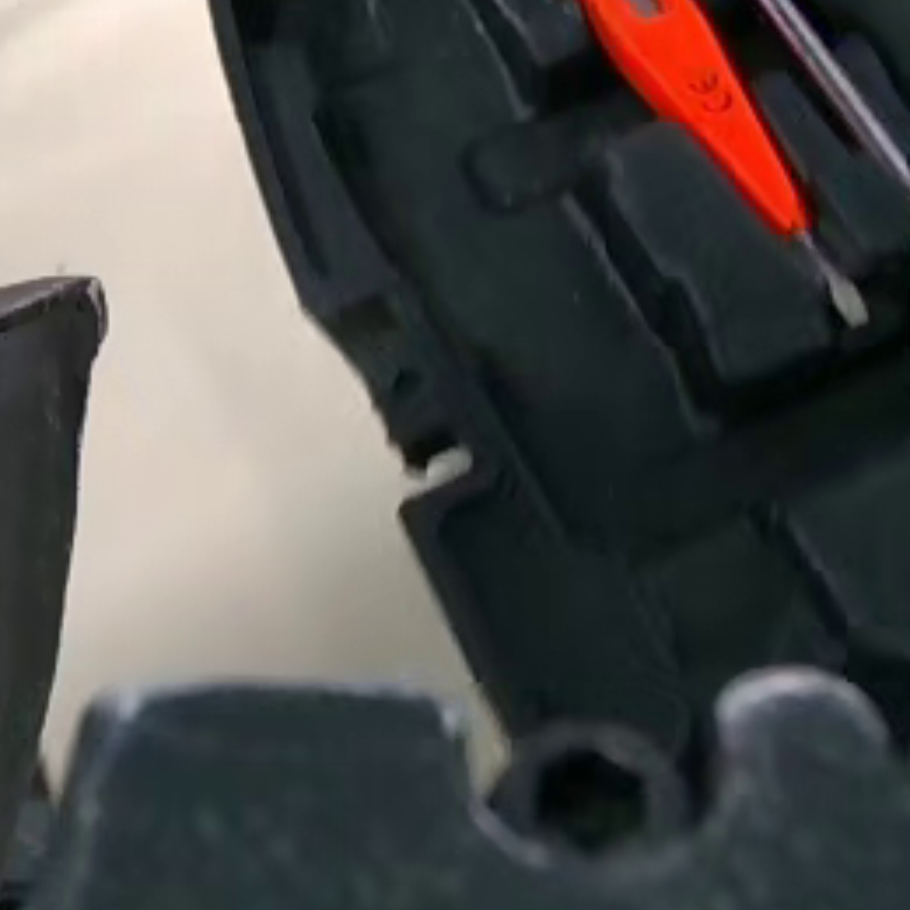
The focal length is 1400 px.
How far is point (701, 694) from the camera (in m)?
0.187
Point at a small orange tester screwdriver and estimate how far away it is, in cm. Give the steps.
Location: (638, 1)
Endpoints: (655, 111), (728, 62)
Span in pixels = √((728 - 655)² + (111 - 62)²) = 88 px
Real span ≈ 1.5 cm
Distance = focal length · real span / span in pixels = 1400 · 1.5 / 88 = 23.9 cm
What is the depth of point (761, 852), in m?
0.046
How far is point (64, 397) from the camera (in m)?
0.095
